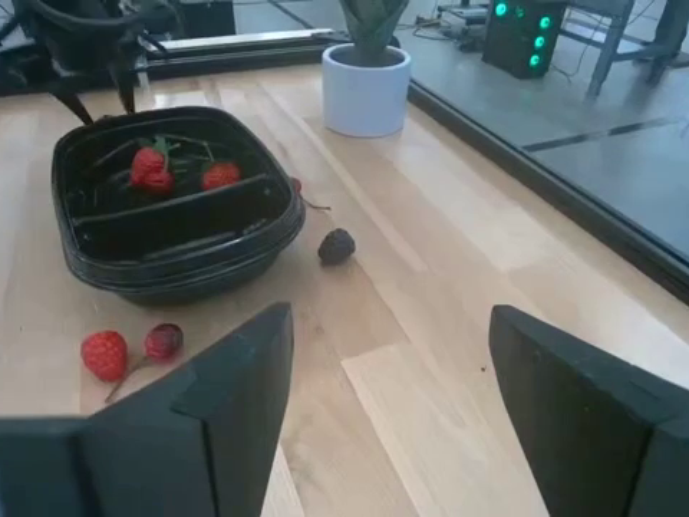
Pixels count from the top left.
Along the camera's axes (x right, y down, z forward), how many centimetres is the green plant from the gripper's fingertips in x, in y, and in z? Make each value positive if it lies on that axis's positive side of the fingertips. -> 2.5, -24.9, 35.0
